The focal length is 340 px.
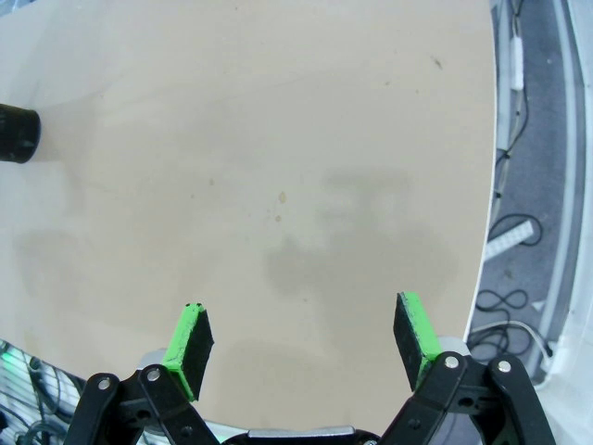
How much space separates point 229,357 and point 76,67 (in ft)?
1.412

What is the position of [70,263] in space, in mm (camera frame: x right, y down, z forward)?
(-297, 46, 369)

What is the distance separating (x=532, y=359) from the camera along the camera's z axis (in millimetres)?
1142

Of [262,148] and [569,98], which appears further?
[569,98]

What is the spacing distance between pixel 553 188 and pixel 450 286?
1.182m

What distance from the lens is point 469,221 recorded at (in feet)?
1.099

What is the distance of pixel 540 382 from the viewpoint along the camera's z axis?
1013 mm

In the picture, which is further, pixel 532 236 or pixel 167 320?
pixel 532 236

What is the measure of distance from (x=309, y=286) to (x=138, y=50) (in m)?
0.351

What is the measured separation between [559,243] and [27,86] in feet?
5.593

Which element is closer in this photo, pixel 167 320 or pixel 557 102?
pixel 167 320

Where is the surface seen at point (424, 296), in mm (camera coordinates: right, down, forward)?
(140, 74, 345)

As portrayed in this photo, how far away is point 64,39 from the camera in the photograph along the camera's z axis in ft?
1.136

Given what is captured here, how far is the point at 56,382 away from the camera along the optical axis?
1.770 ft

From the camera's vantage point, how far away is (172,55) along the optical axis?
340 millimetres

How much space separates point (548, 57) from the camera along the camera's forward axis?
1.045 meters

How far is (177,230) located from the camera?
1.167 feet

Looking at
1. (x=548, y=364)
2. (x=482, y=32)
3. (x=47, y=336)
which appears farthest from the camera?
(x=548, y=364)

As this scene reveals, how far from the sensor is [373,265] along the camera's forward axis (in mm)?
346

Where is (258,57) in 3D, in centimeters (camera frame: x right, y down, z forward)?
(-4.2, -18.8, 33.5)

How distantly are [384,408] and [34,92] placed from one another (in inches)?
25.47

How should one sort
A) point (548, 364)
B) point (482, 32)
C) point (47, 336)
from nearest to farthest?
point (482, 32) → point (47, 336) → point (548, 364)

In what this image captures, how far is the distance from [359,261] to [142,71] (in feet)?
1.103
